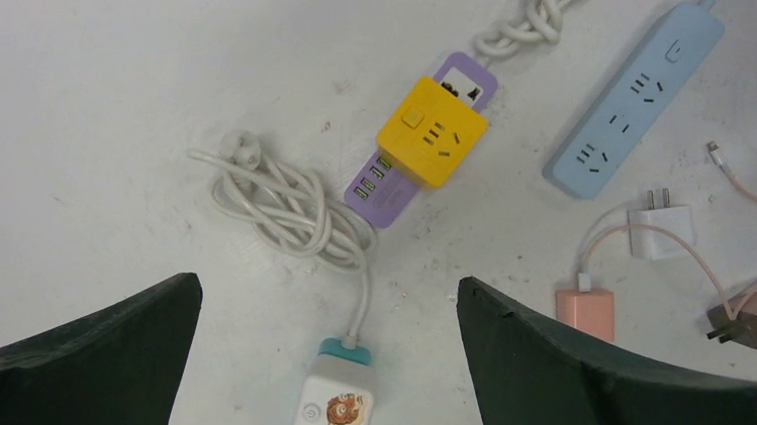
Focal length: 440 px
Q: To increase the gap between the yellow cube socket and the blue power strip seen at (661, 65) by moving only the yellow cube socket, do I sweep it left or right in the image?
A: Left
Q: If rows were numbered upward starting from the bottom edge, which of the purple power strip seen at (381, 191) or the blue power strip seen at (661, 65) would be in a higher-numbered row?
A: The blue power strip
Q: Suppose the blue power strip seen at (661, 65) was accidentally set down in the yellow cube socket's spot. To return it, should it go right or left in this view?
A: Right
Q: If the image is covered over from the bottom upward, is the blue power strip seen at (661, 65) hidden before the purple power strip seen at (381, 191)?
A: No
